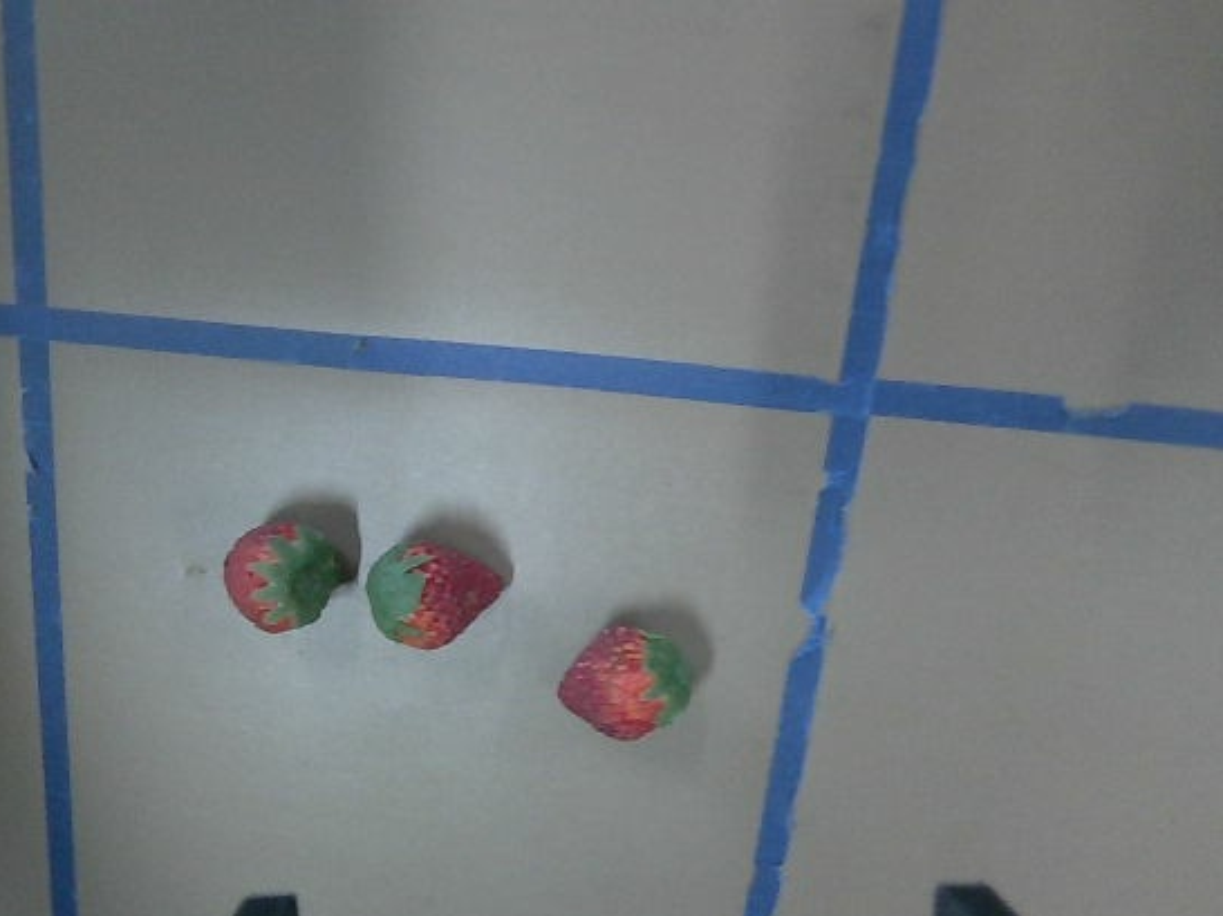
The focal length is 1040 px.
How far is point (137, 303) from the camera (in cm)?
30.0
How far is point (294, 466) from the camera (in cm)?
30.8
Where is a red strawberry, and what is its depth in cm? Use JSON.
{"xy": [630, 681], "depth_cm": 28.3}
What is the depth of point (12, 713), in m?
0.345
